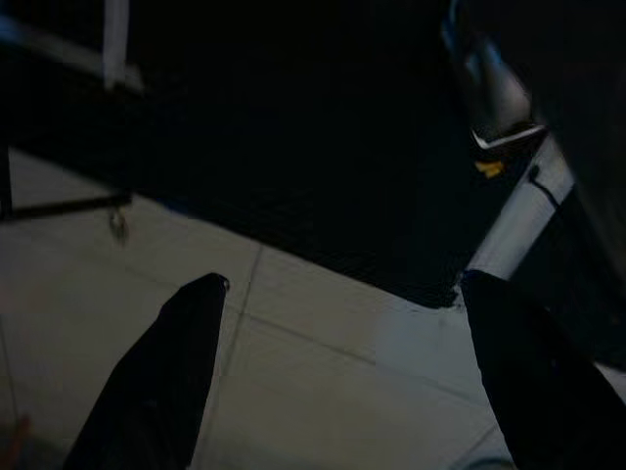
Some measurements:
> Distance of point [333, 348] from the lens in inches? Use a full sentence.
The camera is separated from point [333, 348] by 37.5 inches.
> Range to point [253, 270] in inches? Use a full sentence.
The estimated depth of point [253, 270] from the camera is 34.8 inches.
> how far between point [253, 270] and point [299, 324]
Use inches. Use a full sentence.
The direct distance between point [253, 270] and point [299, 324] works out to 6.9 inches.
